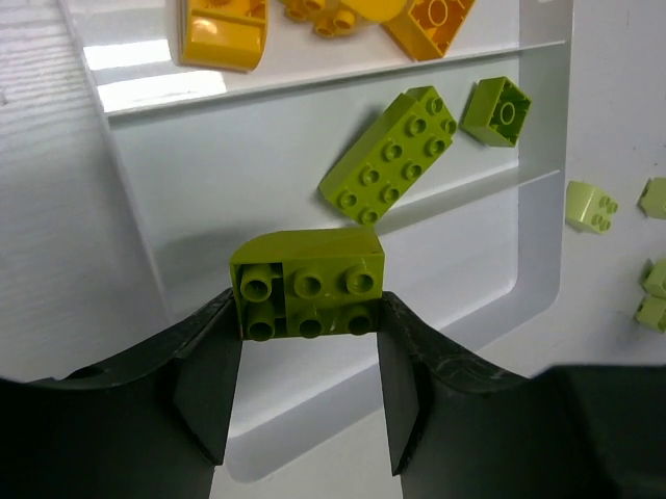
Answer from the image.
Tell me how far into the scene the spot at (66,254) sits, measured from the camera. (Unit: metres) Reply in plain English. Along the camera's viewing axis, the spot at (66,254) is 0.172 metres out.
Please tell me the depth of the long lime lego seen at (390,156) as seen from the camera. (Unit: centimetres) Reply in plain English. From the viewpoint of this photo, the long lime lego seen at (390,156) is 20.3 centimetres away.
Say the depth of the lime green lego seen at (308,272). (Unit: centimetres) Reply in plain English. The lime green lego seen at (308,272) has a depth from the camera of 12.6 centimetres.
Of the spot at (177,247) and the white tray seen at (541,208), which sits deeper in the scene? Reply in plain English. Of the two, the spot at (177,247) and the white tray seen at (541,208), the farther is the white tray seen at (541,208).
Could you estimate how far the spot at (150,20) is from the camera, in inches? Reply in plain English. The range from the camera to the spot at (150,20) is 6.5 inches.
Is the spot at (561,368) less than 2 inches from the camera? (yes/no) Yes
